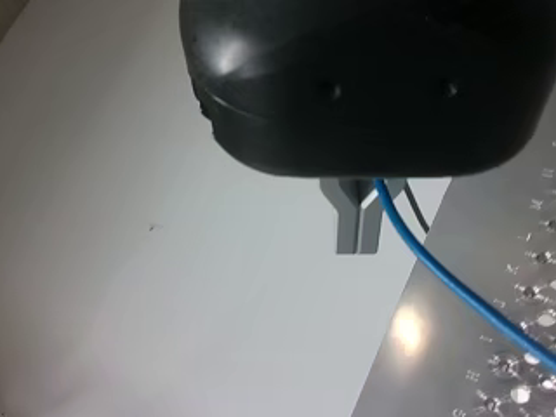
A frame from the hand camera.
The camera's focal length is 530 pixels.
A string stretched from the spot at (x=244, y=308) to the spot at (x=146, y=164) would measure fifty-four centimetres.
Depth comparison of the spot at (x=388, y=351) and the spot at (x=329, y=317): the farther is the spot at (x=329, y=317).
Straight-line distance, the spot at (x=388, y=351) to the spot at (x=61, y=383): one hundred seventeen centimetres.
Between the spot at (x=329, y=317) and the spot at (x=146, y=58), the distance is one hundred five centimetres.
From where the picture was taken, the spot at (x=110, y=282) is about one hundred thirty-three centimetres away.
